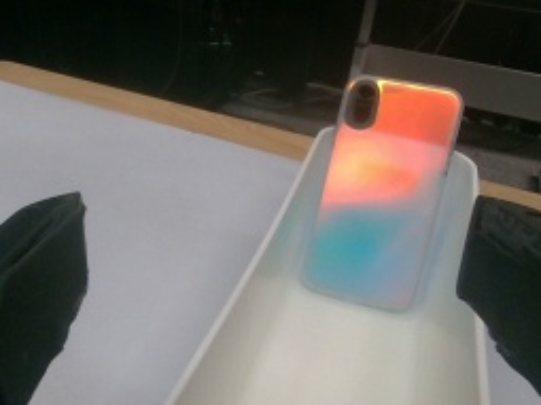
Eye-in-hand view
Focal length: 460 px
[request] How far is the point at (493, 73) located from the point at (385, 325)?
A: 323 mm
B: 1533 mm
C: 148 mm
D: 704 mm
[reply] B
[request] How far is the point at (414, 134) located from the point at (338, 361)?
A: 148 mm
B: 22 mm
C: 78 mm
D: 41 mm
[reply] A
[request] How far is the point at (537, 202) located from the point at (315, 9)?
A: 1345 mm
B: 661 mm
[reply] A
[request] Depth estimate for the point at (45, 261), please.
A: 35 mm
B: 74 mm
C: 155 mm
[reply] B
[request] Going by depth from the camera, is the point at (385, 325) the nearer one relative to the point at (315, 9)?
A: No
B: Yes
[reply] B
